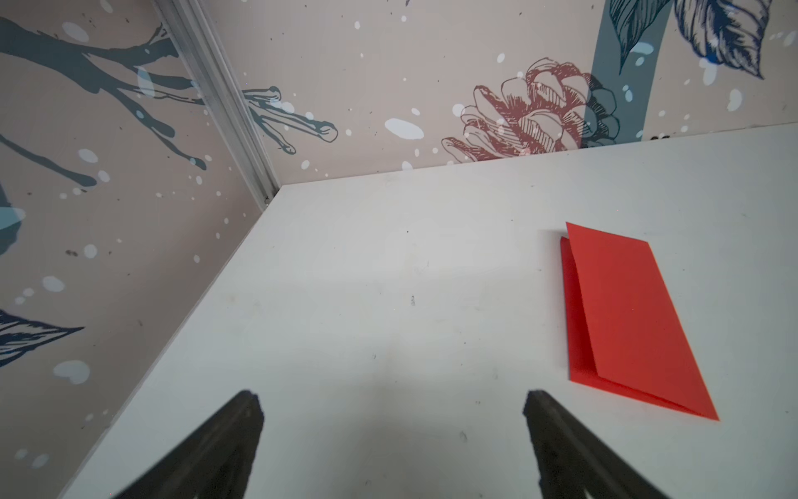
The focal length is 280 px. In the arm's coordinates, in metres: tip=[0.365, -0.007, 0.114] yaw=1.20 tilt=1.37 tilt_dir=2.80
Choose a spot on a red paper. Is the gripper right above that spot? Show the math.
Red paper: pixel (630, 354)
Where the gripper would land: (423, 490)
Error right in the picture ≈ 0.142 m
Error up in the picture ≈ 0.057 m
Picture right, in the arm's axes = (cos(yaw), sin(yaw)) = (cos(1.20), sin(1.20)) = (0.362, 0.932)
Picture up, in the arm's axes = (-sin(yaw), cos(yaw)) = (-0.932, 0.362)
Move = error right · picture right + error up · picture up = 0.142 · (0.362, 0.932) + 0.057 · (-0.932, 0.362) = (-0.002, 0.153) m
Goal = tip + move = (0.365, -0.007) + (-0.002, 0.153) = (0.363, 0.146) m
Distance to move = √((-0.002)² + 0.153²) = 0.153 m
Lined up (within 0.02 m)? 0.153 ≥ 0.02, so no
